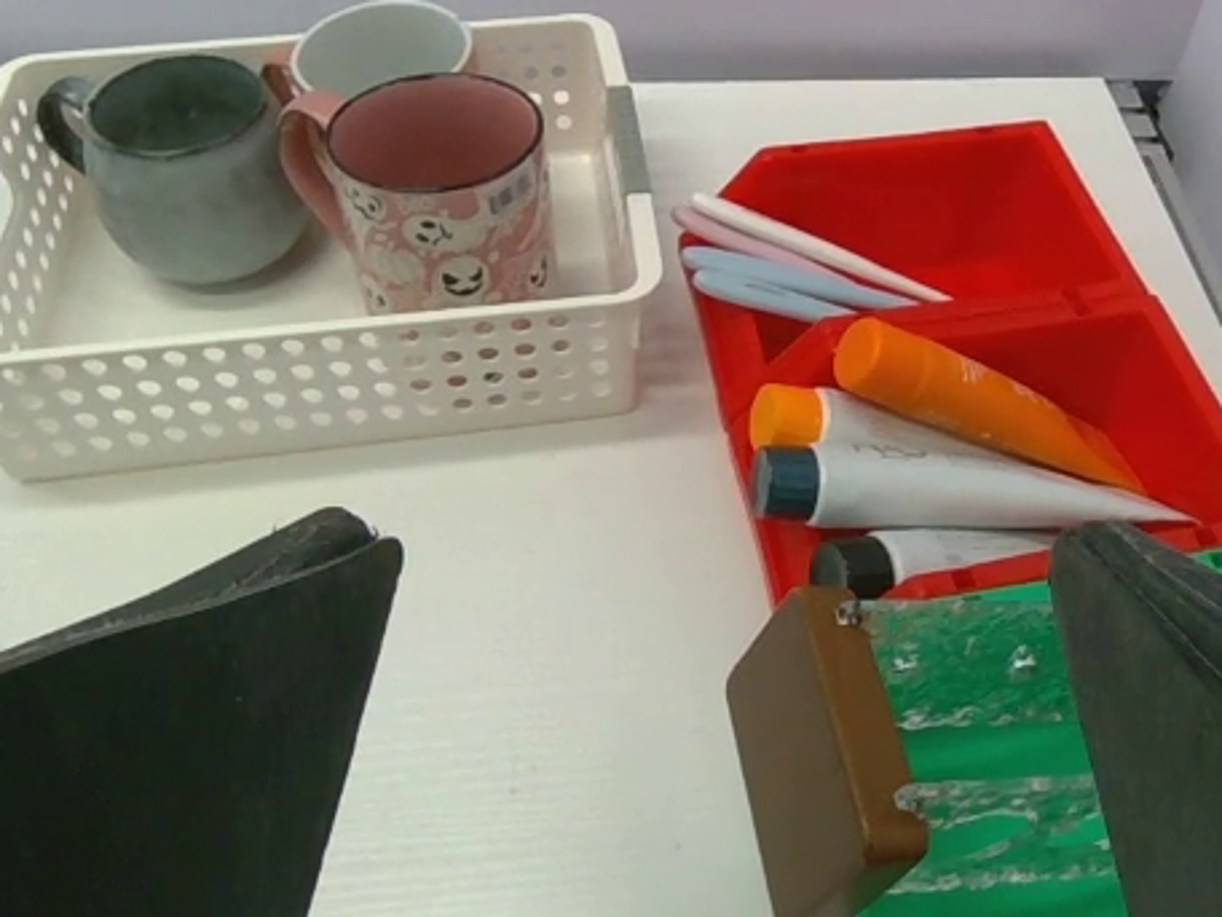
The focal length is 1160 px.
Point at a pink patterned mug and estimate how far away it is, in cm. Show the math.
Position in the image: (411, 159)
Opposite edges: (406, 79), (427, 306)
Apparent span = √((427 - 406)² + (306 - 79)²) = 228 px
Actual span ≈ 9.8 cm
Distance = focal length · actual span / apparent span = 1160 · 9.8 / 228 = 49.9 cm
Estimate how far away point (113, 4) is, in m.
0.653
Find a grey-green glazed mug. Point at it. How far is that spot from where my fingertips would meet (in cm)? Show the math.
Where the fingertips would meet: pixel (719, 537), depth ≈ 14.9 cm
Grey-green glazed mug: pixel (167, 132), depth ≈ 51.5 cm
Ahead = object depth - fingertip depth = 51.5 - 14.9 = 36.6 cm
Right of the fingertips ≈ -25.4 cm
Down from the fingertips ≈ -13.6 cm
Distance = √(ahead² + right² + down²) = √(36.6² + (-25.4)² + (-13.6)²) = 46.6 cm
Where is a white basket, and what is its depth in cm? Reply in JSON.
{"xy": [105, 371], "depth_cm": 43.9}
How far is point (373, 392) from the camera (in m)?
0.479
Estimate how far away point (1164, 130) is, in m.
0.747
